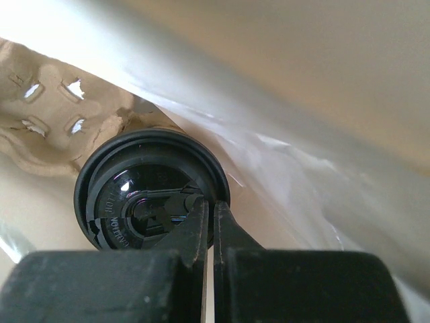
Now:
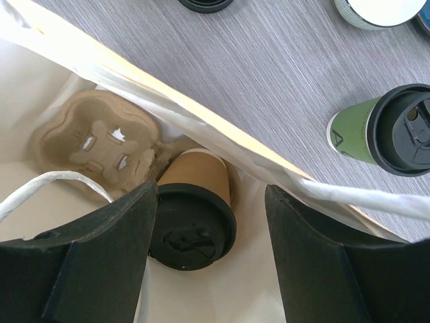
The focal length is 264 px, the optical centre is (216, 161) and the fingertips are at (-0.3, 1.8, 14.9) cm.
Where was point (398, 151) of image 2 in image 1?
out of view
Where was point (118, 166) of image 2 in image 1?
[70, 131]
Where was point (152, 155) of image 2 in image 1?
[118, 124]
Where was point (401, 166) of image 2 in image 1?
out of view
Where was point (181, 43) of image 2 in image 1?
out of view
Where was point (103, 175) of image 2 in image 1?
[48, 140]
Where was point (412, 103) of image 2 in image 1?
out of view
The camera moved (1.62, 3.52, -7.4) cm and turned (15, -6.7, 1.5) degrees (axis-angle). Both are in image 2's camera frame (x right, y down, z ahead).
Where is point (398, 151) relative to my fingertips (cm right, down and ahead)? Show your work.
In image 1: out of view, so can't triangulate
Depth by eye ≈ 23.6 cm
Right of the camera ≈ 16.6 cm
Down from the camera ≈ -0.9 cm
From the fingertips = (right, down, depth) − fingertips = (16.6, -0.9, 23.6) − (-0.3, 1.8, 14.9) = (16.9, -2.7, 8.7) cm
Would the fingertips close on that exact spot? no
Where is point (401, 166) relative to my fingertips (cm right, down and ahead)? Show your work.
In image 1: out of view, so can't triangulate
Depth by eye ≈ 24.6 cm
Right of the camera ≈ 17.5 cm
Down from the camera ≈ 0.5 cm
From the fingertips = (right, down, depth) − fingertips = (17.5, 0.5, 24.6) − (-0.3, 1.8, 14.9) = (17.8, -1.3, 9.7) cm
Would the fingertips close on that exact spot? no
